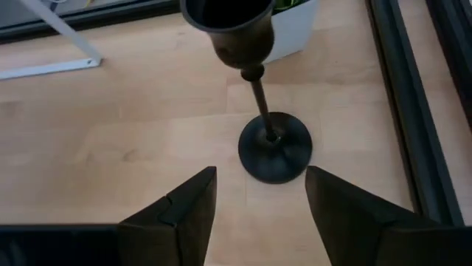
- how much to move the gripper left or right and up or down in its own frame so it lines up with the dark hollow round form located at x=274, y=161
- Shift 0.023 meters right and 0.045 meters down.
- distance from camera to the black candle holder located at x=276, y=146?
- 0.225 meters from the camera.
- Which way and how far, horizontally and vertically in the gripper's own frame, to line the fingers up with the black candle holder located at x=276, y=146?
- Go 0.025 meters right and 0.034 meters down.
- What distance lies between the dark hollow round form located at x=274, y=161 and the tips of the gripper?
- Looks like 0.114 meters.
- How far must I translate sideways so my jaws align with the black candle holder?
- About 0.025 meters right.
